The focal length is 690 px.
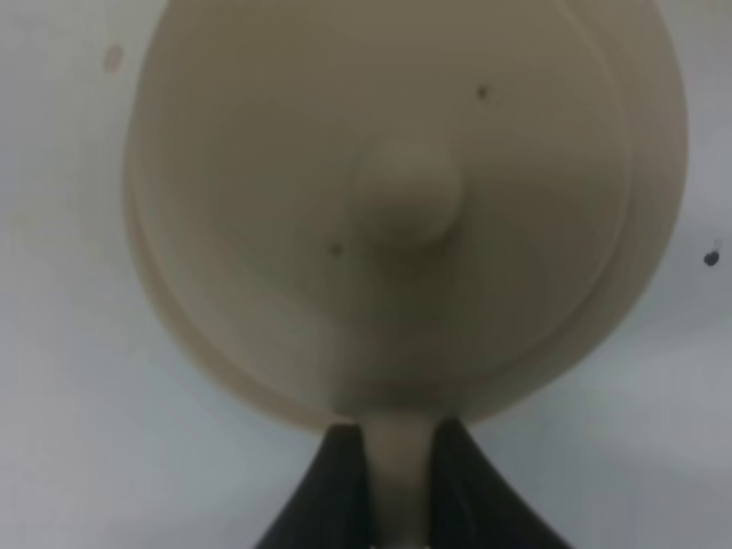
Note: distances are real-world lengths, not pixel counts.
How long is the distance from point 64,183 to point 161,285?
0.028 meters

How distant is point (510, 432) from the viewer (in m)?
0.167

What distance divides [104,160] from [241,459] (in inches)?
2.82

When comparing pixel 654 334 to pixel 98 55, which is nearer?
pixel 98 55

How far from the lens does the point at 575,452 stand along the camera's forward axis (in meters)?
0.172

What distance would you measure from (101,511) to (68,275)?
5.4 centimetres

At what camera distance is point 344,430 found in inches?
4.38

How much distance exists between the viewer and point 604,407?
17.2cm

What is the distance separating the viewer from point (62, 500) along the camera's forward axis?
5.99 inches

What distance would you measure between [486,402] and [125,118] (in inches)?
3.94

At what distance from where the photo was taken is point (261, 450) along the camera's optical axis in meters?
0.158

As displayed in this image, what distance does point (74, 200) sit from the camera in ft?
0.461

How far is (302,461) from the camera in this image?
0.526ft

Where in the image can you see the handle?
(400, 486)

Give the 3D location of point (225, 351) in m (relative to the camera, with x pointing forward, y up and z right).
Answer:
(0.149, -0.016, -0.030)

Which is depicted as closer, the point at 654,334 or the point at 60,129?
the point at 60,129

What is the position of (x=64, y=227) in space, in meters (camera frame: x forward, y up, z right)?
(0.141, 0.010, -0.061)
